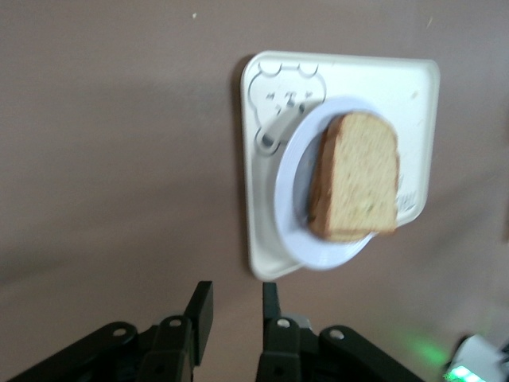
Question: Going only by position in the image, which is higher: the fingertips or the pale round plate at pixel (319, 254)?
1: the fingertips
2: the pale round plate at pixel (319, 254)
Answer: 2

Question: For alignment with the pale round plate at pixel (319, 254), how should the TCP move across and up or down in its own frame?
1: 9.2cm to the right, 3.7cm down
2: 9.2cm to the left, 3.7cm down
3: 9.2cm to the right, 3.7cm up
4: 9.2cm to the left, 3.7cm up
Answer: 1

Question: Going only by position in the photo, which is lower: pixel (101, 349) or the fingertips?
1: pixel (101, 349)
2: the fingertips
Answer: 1

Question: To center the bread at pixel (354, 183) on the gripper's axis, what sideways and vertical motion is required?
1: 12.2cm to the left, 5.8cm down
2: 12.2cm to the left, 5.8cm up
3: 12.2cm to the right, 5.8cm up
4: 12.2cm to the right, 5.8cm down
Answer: 3

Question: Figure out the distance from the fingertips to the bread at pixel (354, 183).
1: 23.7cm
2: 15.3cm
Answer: 1

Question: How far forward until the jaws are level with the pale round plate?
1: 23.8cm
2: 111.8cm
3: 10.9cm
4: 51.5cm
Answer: 1

